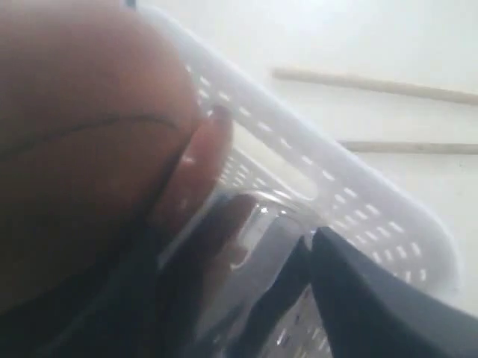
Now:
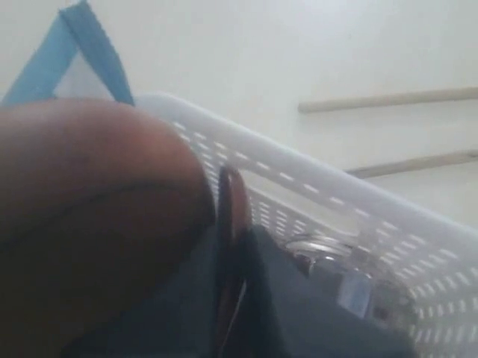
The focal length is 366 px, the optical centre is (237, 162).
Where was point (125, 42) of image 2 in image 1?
out of view
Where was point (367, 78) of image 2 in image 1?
[342, 59]
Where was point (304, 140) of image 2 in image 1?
[273, 106]
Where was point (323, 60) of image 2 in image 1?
[304, 33]
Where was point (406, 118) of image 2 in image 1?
[369, 104]
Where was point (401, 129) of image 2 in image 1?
[363, 113]
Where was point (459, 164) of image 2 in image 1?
[407, 154]
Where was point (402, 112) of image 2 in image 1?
[367, 97]
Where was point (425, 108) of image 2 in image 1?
[387, 98]
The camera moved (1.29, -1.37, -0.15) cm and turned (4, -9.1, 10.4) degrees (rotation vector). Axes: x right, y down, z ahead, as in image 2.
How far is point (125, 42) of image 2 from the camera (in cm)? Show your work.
Same point in image 1: out of view, so can't triangulate
Estimated depth ~ 31.0 cm
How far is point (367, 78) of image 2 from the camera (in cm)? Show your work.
Same point in image 1: (342, 59)
Lens distortion: small
Without the rotation = (342, 59) rotated by (-4, 9.1, -10.4) degrees = (386, 58)
Parallax in y = 58 - 78 = -20 px
Pixels from centre = 58 - 162 = -104 px
Depth = (focal length * move down - pixels from centre * move ahead) / parallax = (366 * (-1.37) - (-104) * (-0.15)) / (-20) = (-501.42 - 15.6) / (-20) = -517.02 / (-20) = 25.9 cm
